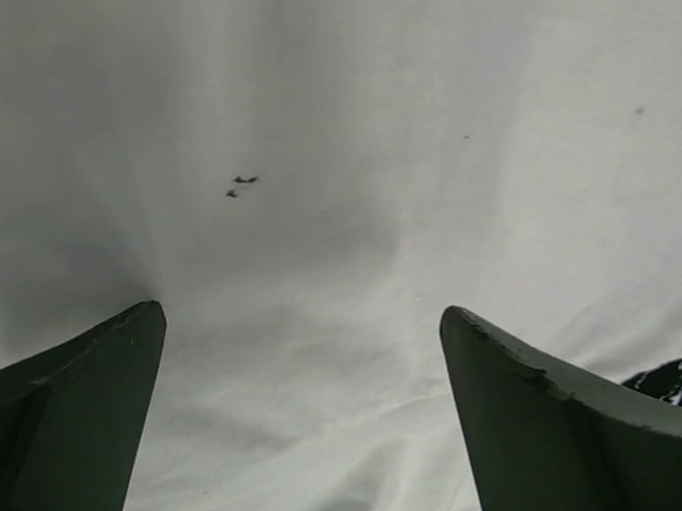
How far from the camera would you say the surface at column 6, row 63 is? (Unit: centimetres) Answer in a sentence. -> It's about 10.8 cm away.
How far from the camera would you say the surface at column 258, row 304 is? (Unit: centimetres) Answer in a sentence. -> I'd estimate 16.4 cm.
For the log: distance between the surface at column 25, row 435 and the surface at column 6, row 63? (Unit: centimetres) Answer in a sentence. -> My estimate is 7.9 cm.
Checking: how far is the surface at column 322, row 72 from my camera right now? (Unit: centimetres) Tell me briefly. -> 13.7 cm from the camera.
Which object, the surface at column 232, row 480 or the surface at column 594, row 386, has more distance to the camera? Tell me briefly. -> Farther: the surface at column 232, row 480
